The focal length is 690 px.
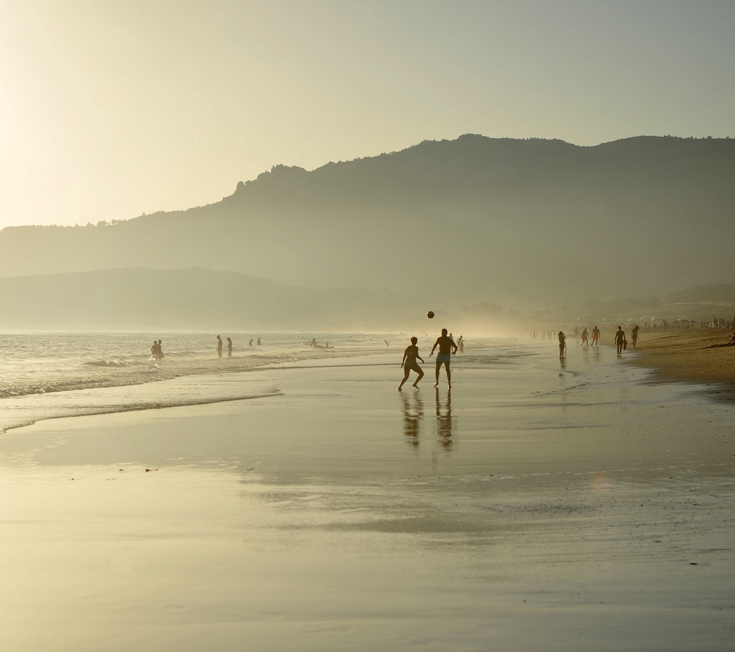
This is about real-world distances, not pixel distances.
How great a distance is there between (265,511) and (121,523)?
1.47 m

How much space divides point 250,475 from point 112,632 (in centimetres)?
512

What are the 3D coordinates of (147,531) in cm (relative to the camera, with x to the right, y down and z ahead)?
(-216, 202, 673)

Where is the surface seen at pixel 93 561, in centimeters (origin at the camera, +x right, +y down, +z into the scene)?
(-234, 201, 586)

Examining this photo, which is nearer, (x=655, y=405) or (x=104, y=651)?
(x=104, y=651)

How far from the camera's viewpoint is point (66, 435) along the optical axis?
45.0 ft

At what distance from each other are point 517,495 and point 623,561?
2455mm

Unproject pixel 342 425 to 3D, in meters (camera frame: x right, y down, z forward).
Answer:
(-0.54, 2.15, 14.73)

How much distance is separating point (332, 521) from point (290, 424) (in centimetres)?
819

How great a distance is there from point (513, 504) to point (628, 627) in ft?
10.7

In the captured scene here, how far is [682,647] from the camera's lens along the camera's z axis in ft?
13.1

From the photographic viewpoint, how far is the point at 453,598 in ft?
15.9

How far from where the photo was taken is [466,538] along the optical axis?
6.27m

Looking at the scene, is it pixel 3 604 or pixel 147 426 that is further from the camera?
pixel 147 426

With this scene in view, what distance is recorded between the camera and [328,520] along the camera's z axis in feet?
23.1

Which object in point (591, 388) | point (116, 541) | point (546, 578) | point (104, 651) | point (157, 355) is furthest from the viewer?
point (157, 355)

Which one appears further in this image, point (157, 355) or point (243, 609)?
point (157, 355)

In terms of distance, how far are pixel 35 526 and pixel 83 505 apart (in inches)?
35.2

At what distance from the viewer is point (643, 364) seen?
115ft

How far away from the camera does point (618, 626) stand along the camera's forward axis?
4309 mm

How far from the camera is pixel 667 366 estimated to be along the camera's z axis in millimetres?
31188

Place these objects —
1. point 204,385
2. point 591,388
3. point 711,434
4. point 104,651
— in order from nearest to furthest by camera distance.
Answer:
point 104,651 → point 711,434 → point 591,388 → point 204,385

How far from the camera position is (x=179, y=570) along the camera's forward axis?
5.54m
